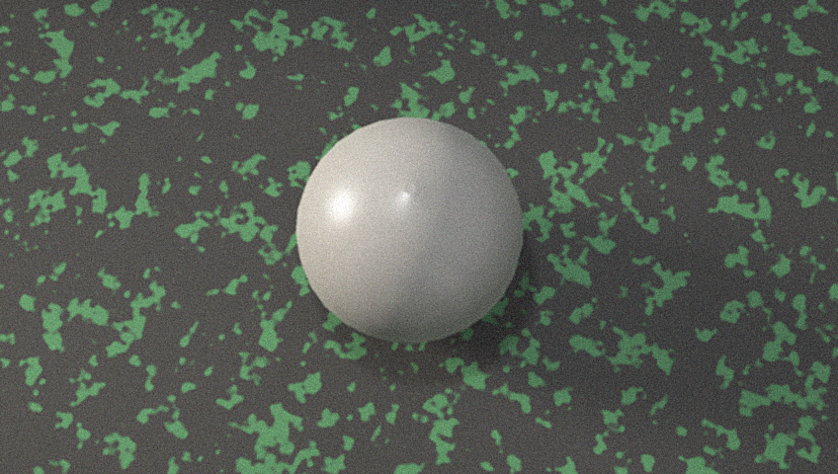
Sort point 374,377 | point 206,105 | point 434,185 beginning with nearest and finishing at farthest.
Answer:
1. point 434,185
2. point 374,377
3. point 206,105

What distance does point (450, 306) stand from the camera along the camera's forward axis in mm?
336

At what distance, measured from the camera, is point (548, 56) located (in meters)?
0.42

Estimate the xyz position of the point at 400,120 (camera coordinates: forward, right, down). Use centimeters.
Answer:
(34.9, -0.6, -3.6)

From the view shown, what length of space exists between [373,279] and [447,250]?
23 millimetres

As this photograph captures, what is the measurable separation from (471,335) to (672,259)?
76 mm

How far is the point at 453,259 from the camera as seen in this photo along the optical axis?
0.33 meters

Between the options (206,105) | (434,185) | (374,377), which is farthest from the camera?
(206,105)

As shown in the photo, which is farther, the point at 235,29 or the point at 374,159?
the point at 235,29

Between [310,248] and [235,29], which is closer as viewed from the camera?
[310,248]

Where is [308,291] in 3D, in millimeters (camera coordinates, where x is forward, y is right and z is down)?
(391, -38, 19)

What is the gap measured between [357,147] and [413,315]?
53 millimetres

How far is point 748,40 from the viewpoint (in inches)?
16.76

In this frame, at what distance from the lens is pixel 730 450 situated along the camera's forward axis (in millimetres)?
374

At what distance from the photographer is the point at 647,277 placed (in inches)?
15.51

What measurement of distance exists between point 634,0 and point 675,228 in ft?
0.31

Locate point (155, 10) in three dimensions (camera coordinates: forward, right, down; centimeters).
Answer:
(42.8, -10.0, -8.6)

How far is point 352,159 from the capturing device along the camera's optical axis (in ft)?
1.11

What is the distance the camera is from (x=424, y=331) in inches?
13.50

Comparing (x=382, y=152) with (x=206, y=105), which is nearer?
(x=382, y=152)

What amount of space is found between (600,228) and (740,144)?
0.205 ft

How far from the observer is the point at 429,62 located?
0.42m

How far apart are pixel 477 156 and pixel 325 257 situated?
2.17 inches
